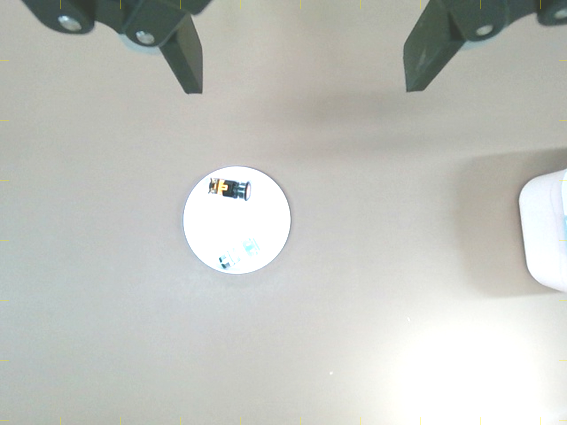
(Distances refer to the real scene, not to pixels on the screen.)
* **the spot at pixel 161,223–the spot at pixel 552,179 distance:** 64.0 cm
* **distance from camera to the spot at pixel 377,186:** 61.8 cm
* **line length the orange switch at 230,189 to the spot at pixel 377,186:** 26.2 cm
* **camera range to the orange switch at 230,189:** 58.4 cm
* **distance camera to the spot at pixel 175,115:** 61.9 cm
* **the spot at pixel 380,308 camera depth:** 60.9 cm
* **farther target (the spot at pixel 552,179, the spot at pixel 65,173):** the spot at pixel 65,173
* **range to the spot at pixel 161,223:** 61.1 cm
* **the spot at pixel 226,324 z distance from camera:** 60.5 cm
